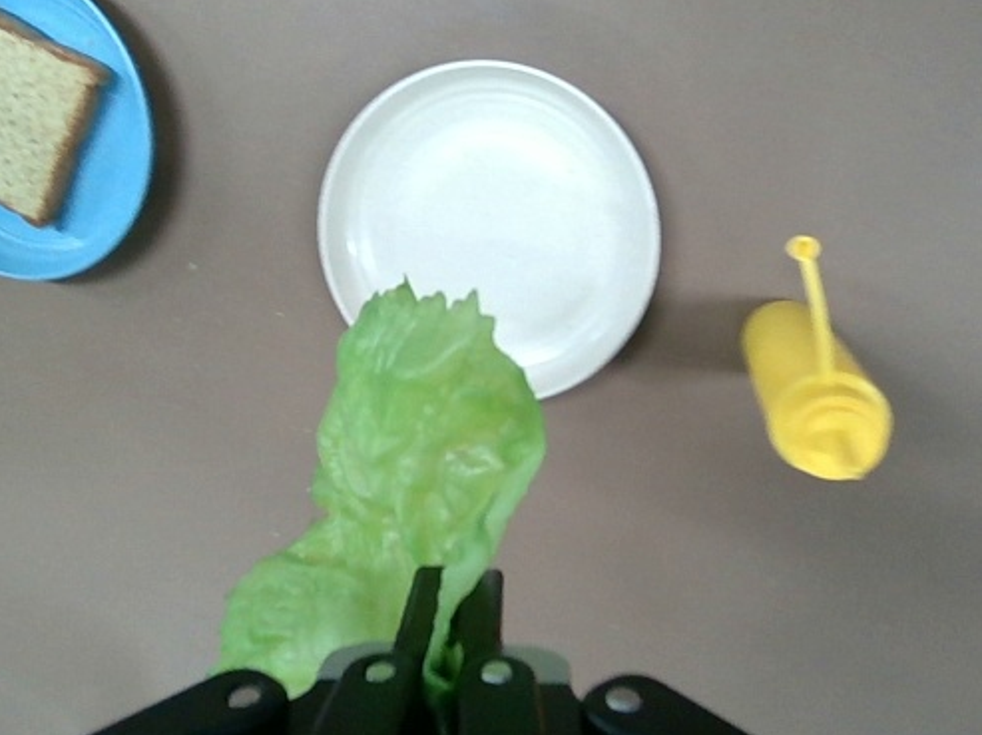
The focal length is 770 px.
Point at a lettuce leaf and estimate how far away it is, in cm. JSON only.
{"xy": [413, 461], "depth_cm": 16.8}
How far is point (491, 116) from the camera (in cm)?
44.0
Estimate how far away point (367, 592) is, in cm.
17.8
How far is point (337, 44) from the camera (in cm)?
45.3
